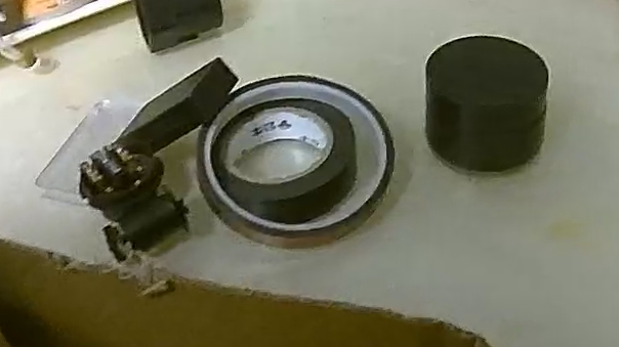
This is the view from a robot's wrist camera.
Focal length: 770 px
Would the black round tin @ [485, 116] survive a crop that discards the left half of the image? yes
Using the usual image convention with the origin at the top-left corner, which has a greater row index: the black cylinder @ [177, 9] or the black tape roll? the black tape roll
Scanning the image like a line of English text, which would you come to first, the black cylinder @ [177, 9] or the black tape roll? the black cylinder
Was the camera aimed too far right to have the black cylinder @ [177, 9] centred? yes
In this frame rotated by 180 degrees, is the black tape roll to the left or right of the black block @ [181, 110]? left
